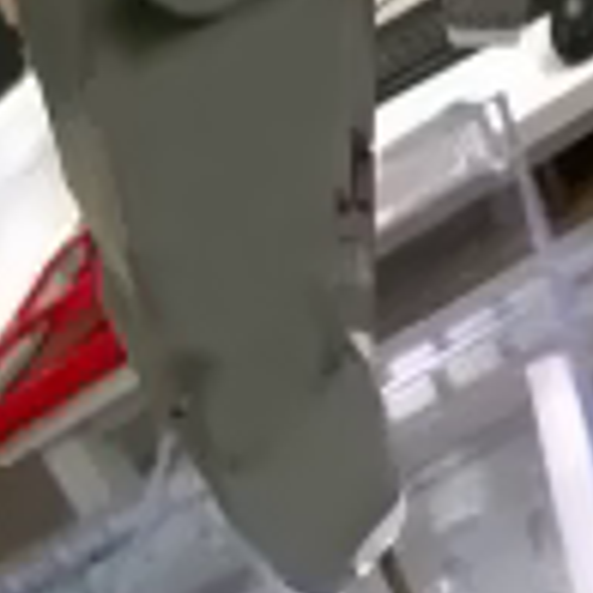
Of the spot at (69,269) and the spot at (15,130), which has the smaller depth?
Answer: the spot at (69,269)
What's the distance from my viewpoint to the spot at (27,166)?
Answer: ~1.122 m
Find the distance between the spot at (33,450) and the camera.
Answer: ~0.710 m
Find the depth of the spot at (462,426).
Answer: ~0.274 m
